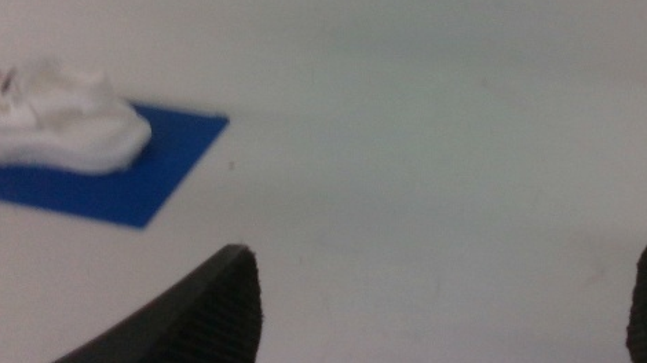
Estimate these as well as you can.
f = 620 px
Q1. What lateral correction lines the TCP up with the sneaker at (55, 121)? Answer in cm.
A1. 20.4 left

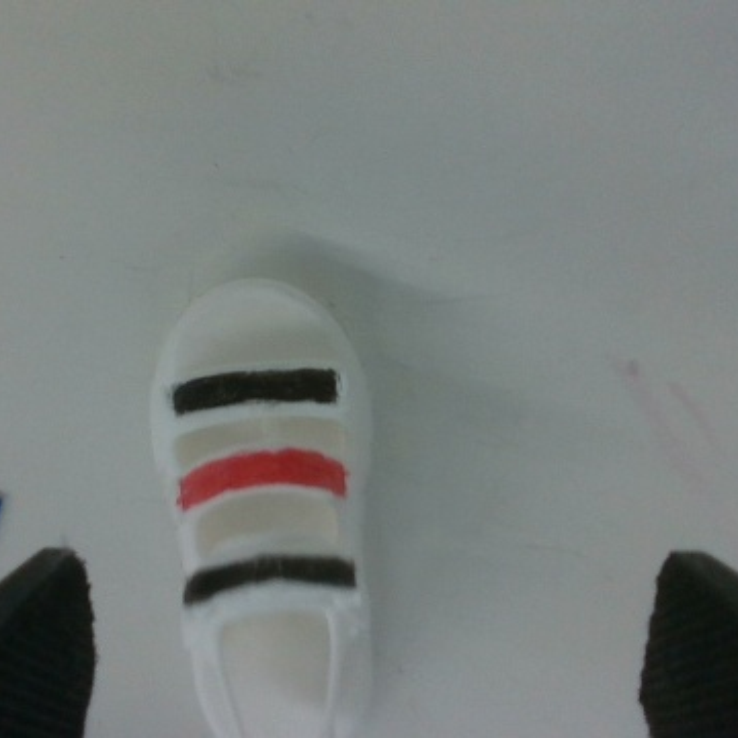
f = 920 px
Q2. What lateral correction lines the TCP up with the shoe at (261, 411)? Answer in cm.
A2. 2.0 left

